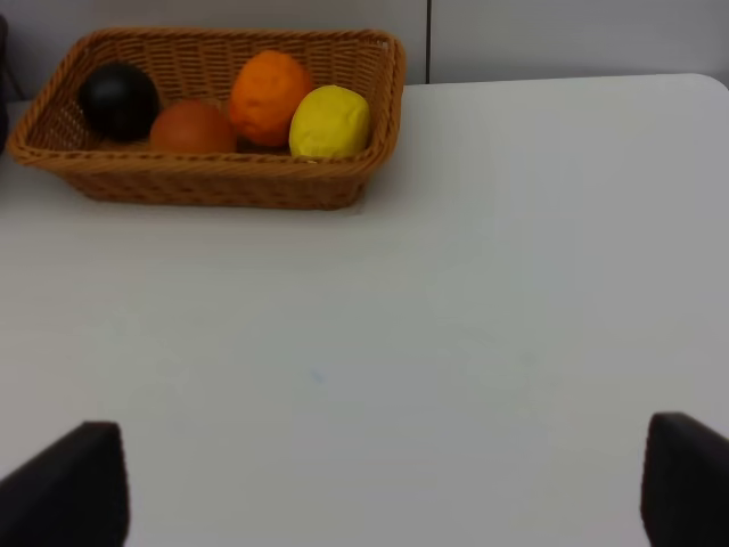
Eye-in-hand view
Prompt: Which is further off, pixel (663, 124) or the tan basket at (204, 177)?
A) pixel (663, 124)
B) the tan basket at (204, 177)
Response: A

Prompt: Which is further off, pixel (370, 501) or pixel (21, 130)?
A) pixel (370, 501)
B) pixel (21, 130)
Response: B

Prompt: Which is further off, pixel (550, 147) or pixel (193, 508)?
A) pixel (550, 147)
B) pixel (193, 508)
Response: A

